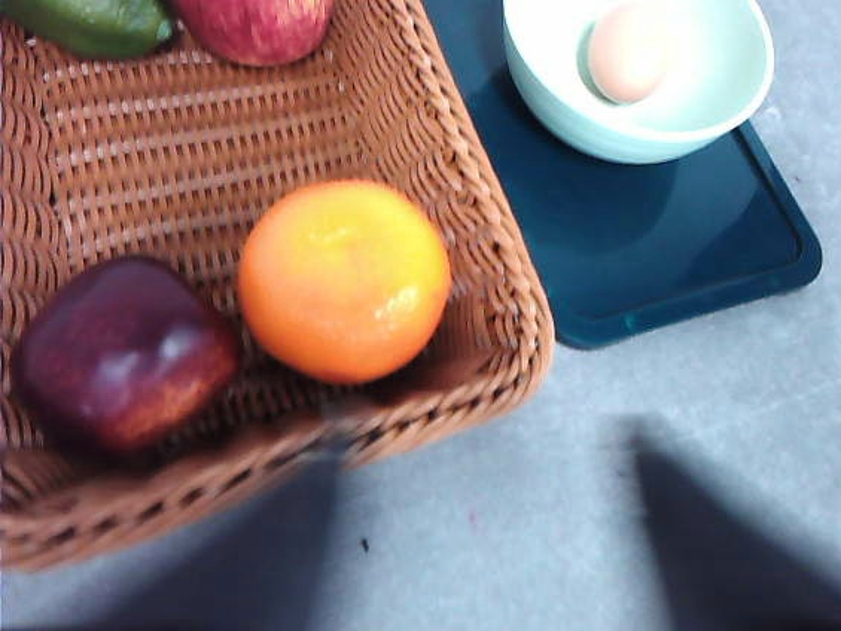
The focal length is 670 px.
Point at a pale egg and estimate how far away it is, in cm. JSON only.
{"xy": [630, 42], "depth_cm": 36.2}
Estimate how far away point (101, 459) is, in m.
0.21
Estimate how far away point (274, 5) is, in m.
0.28
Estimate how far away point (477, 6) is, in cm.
38.8
